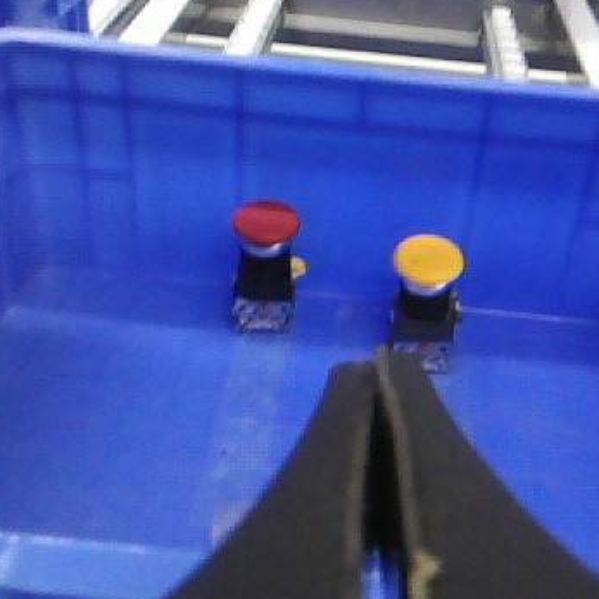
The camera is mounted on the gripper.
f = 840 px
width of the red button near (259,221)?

Roughly 1.4 inches.

